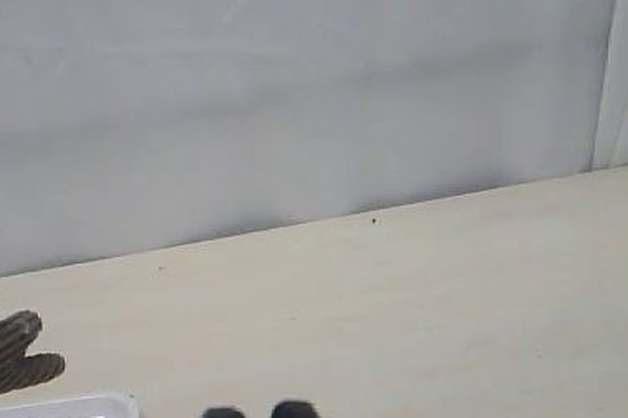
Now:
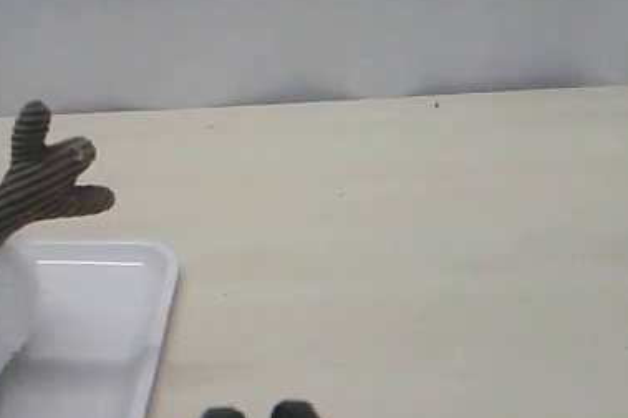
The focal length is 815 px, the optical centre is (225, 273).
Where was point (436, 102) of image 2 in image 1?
[373, 217]
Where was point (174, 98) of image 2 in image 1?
[124, 244]
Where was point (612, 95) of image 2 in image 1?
[535, 193]
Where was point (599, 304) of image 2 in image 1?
[548, 402]
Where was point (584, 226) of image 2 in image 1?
[524, 325]
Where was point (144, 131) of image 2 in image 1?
[98, 280]
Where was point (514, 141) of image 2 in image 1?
[449, 249]
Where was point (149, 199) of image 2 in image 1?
[108, 349]
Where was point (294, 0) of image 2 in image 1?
[225, 142]
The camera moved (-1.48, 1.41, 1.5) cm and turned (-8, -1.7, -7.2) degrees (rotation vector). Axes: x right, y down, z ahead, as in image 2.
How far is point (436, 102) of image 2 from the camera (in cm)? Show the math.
Same point in image 1: (373, 217)
Lens distortion: small
With the camera's turn undone = (373, 217) rotated by (8, 1.7, 7.2) degrees = (414, 122)
Disparity in x = 414 - 436 = -22 px
Pixels from centre = 414 - 225 = 189 px
Depth = (focal length × move right - pixels from centre × move ahead) / disparity = (815 × (-1.48) - 189 × 1.5) / (-22) = (-1206.2 - 283.5) / (-22) = -1489.7 / (-22) = 67.7 cm
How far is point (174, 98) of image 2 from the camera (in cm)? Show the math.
Same point in image 1: (124, 244)
Lens distortion: small
With the camera's turn undone = (124, 244) rotated by (8, 1.7, 7.2) degrees = (159, 118)
Disparity in y = 118 - 98 = 20 px
Pixels from centre = 118 - 273 = -155 px
Depth = (focal length × move down - pixels from centre × move ahead) / disparity = (815 × 1.41 - (-155) × 1.5) / 20 = (1149.15 - (-232.5)) / 20 = 1381.65 / 20 = 69.1 cm
